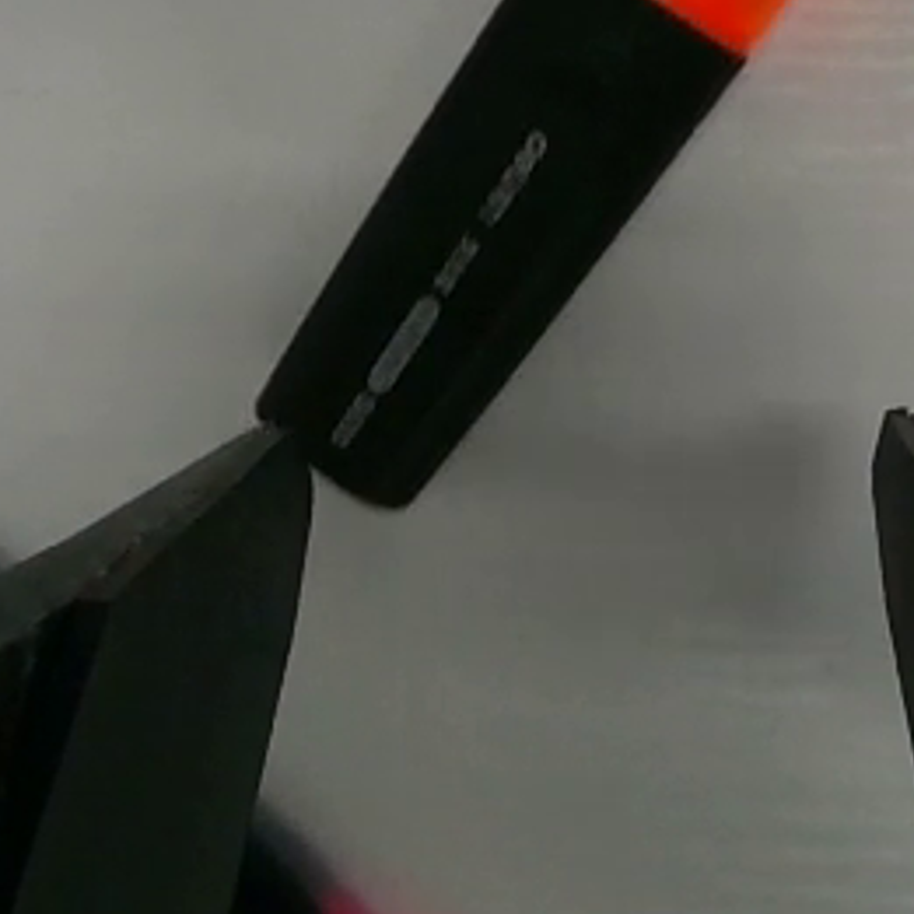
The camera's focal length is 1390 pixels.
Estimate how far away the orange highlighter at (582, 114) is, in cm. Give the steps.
True size ≈ 2.7 cm
Endpoints: (477, 41), (664, 171)
Size in pixels = √((664 - 477)² + (171 - 41)²) = 228 px
Depth = focal length × true size / size in pixels = 1390 × 2.7 / 228 = 16.5 cm
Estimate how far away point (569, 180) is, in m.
0.162
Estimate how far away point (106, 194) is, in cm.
18.2
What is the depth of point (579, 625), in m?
0.188
